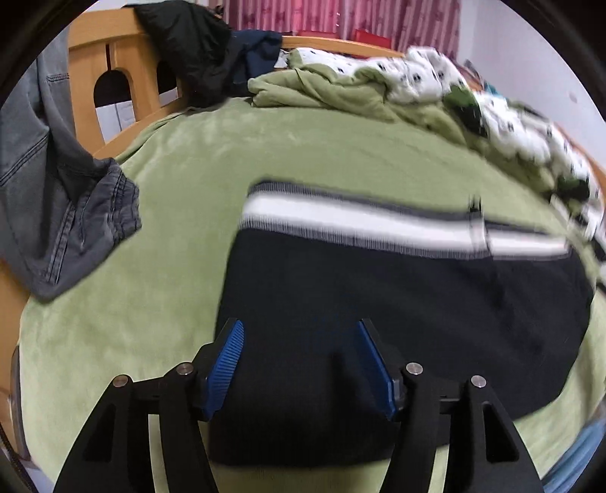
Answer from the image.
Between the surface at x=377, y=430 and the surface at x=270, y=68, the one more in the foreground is the surface at x=377, y=430.
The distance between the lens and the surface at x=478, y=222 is 7.8 inches.
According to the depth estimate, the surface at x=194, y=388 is 2.6 inches from the camera.
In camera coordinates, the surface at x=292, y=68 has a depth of 22.3 inches.
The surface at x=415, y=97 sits 19.5 inches from the camera.
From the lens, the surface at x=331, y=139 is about 16.4 inches away.
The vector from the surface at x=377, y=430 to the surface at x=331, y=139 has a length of 18.3 inches.
